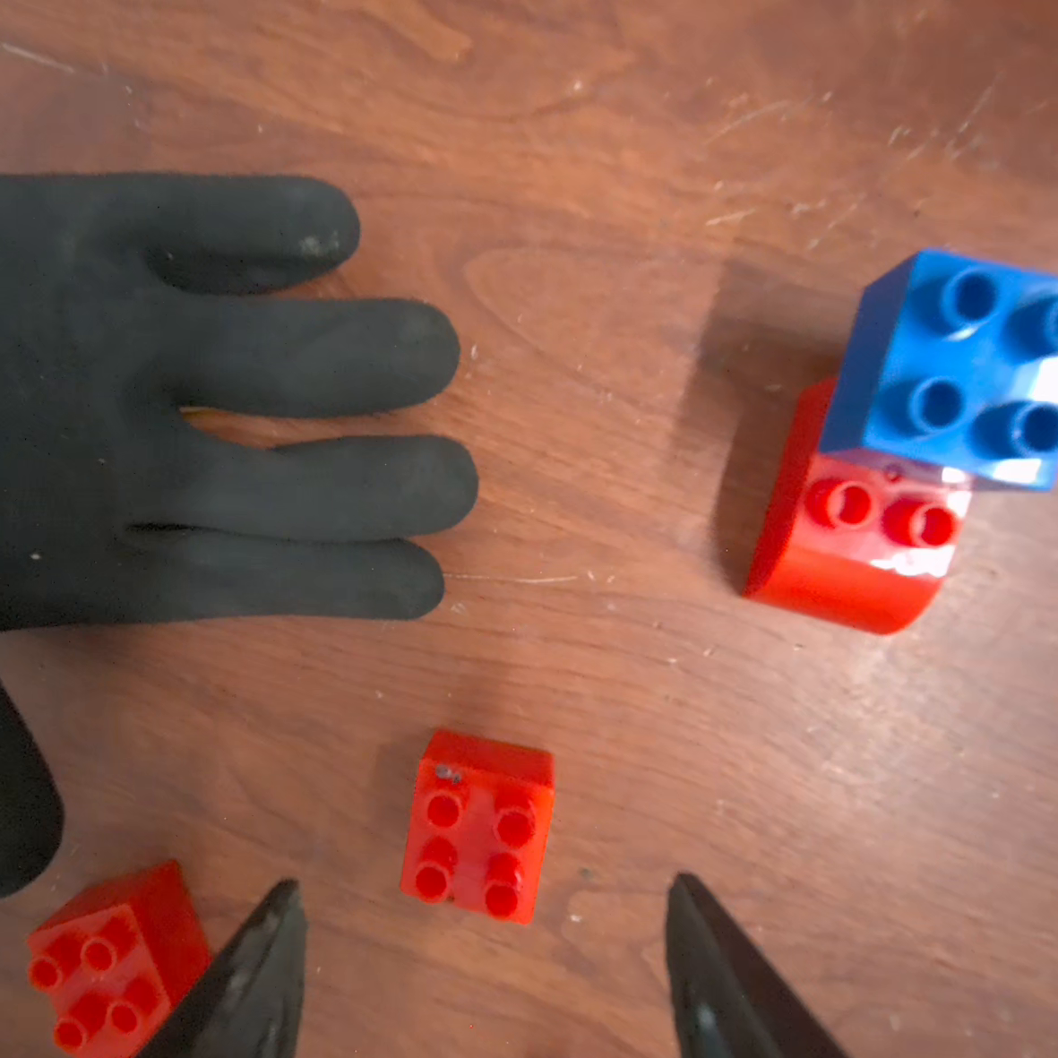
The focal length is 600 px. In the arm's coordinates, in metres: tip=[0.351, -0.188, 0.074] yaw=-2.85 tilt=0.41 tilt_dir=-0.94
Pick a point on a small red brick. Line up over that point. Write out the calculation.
Small red brick: pixel (475, 830)
Where the gripper would land: (523, 756)
Error right in the image: about -0.011 m
Error up in the image: about -0.016 m
Image right, in the arm's axes = (cos(yaw), sin(yaw)) = (cos(-2.85), sin(-2.85)) = (-0.958, -0.287)
Image up, in the arm's axes = (-sin(yaw), cos(yaw)) = (0.287, -0.958)
Move = error right * image right + error up * image up = -0.011 * (-0.958, -0.287) + (-0.016) * (0.287, -0.958) = (0.006, 0.018) m
Goal = tip + move = (0.351, -0.188) + (0.006, 0.018) = (0.357, -0.170) m
Length of the move = sqrt(0.006^2 + 0.018^2) = 0.019 m
Lined up to begin with (within 0.02 m)? 0.019 < 0.02, so yes
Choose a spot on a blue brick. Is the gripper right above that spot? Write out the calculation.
Blue brick: pixel (966, 368)
Where the gripper would land: (523, 756)
Error right in the image: about 0.077 m
Error up in the image: about 0.077 m
Image right, in the arm's axes = (cos(yaw), sin(yaw)) = (cos(-2.85), sin(-2.85)) = (-0.958, -0.287)
Image up, in the arm's axes = (-sin(yaw), cos(yaw)) = (0.287, -0.958)
Move = error right * image right + error up * image up = 0.077 * (-0.958, -0.287) + 0.077 * (0.287, -0.958) = (-0.052, -0.096) m
Goal = tip + move = (0.351, -0.188) + (-0.052, -0.096) = (0.299, -0.284) m
Length of the move = sqrt((-0.052)^2 + (-0.096)^2) = 0.109 m
Lined up (within 0.02 m)? 0.109 >= 0.02, so no
